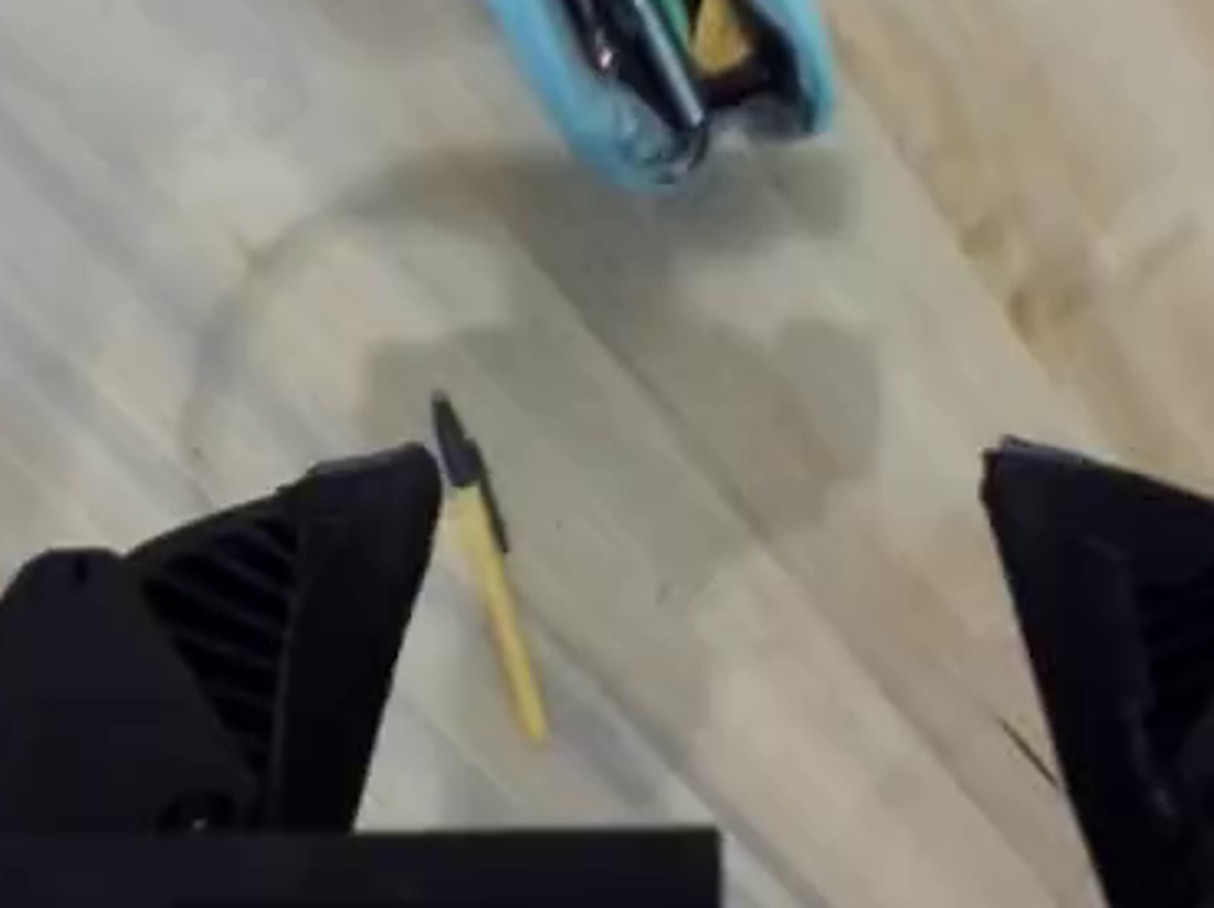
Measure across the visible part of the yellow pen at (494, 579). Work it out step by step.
Real size ≈ 14.6 cm
Opposite edges: (436, 392), (544, 738)
Size in the image = √((544 - 436)² + (738 - 392)²) = 362 px
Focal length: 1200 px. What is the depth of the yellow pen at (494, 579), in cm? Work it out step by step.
Distance from the camera = focal length · real size / size in the image = 1200 · 14.6 / 362 = 48.4 cm
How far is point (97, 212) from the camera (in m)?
0.41
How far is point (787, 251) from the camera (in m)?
0.46
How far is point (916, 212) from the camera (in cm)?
47.0
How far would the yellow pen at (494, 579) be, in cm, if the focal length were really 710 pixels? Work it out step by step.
Distance from the camera = focal length · real size / size in the image = 710 · 14.6 / 362 = 28.6 cm
